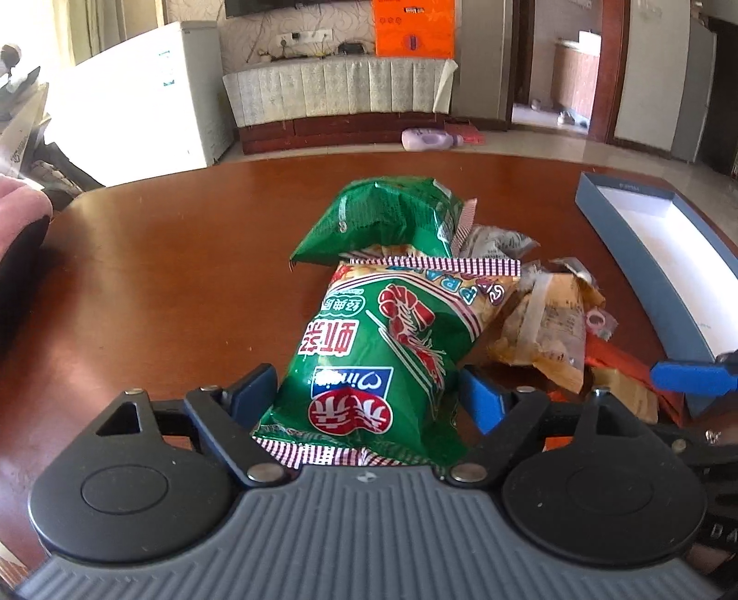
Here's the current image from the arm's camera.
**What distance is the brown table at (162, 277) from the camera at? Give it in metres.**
~0.289 m.

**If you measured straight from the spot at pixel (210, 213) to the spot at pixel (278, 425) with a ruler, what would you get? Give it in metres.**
~0.327 m.

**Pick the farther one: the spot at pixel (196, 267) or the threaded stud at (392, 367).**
Not found.

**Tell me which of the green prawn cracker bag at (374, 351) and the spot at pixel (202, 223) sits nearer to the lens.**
The green prawn cracker bag at (374, 351).

